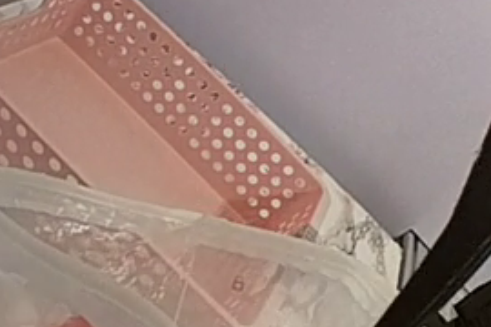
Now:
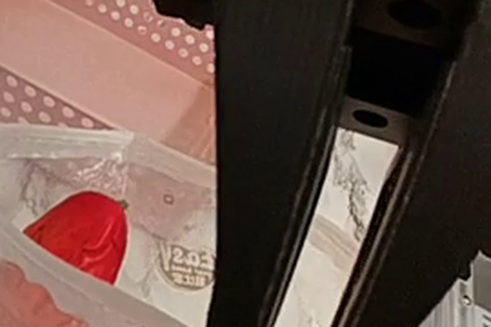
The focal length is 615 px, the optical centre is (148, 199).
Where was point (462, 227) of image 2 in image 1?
on the gripper
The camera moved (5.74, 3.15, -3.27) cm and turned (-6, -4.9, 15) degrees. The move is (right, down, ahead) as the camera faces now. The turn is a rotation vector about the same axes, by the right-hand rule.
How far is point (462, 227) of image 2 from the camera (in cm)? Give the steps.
Same point in image 1: it moves with the camera, so can't triangulate
Depth by eye ≈ 7.2 cm
